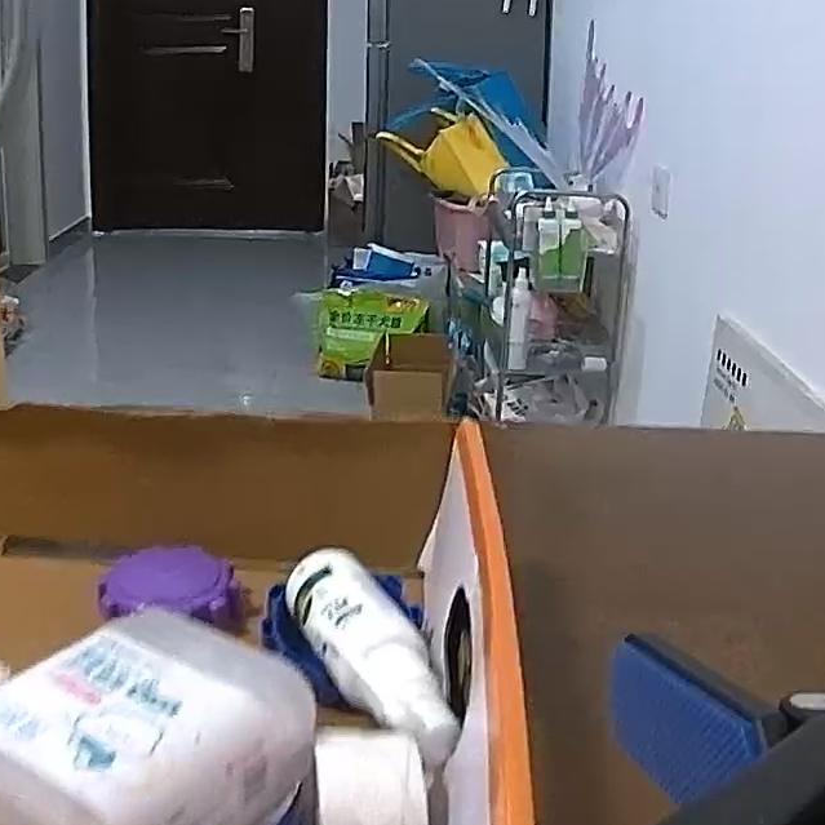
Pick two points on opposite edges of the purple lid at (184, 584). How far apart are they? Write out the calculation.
True span ≈ 5.4 cm
Edge pixels: (97, 580), (240, 588)
Span in pixels = sqrt((240 - 97)^2 + (588 - 580)^2) = 143 px
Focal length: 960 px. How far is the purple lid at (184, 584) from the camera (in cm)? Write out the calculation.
Distance from the camera = focal length * true span / span in pixels = 960 * 5.4 / 143 = 36.3 cm
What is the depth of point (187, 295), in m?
3.687
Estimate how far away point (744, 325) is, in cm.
130.3
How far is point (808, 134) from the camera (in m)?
1.069
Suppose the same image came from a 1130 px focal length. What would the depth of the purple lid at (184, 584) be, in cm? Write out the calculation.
Distance from the camera = focal length * true span / span in pixels = 1130 * 5.4 / 143 = 42.7 cm
